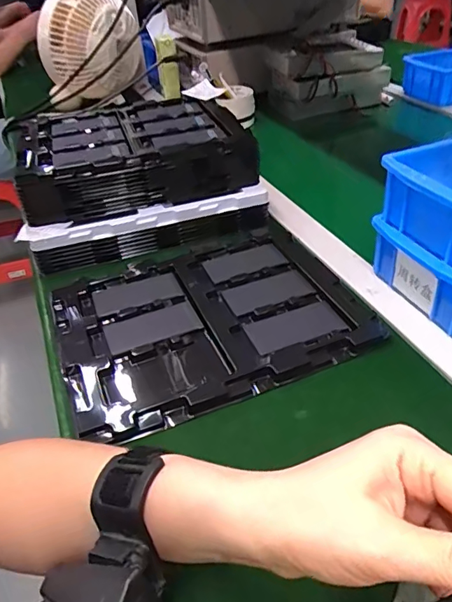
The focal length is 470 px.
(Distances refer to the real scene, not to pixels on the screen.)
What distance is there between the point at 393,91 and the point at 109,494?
91.3cm

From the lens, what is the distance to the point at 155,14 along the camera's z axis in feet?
3.397

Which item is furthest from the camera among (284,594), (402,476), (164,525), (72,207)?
(72,207)

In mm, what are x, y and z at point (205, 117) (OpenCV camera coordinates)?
(-28, -251, 645)

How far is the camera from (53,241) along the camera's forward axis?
0.522m

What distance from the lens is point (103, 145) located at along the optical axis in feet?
1.938

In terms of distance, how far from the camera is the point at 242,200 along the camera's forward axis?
1.884ft

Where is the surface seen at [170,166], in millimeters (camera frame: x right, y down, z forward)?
(-65, -157, 549)

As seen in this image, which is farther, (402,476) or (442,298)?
(442,298)

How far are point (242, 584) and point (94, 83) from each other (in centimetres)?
92.2

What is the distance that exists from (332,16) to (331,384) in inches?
32.49

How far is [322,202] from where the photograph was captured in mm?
1074

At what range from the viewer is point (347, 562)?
0.581ft

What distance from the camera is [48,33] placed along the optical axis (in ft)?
2.817

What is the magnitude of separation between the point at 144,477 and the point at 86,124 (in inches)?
21.50

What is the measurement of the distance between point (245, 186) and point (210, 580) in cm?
43.2

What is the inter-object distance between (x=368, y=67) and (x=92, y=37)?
51.3 centimetres

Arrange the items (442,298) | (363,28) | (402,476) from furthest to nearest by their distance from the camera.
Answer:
1. (363,28)
2. (442,298)
3. (402,476)

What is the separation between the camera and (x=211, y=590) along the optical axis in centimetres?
26.8

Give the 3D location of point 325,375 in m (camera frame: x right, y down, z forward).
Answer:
(0.086, 0.064, 0.409)

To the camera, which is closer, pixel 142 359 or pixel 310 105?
pixel 142 359

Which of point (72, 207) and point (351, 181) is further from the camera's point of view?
point (351, 181)

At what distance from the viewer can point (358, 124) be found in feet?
3.092
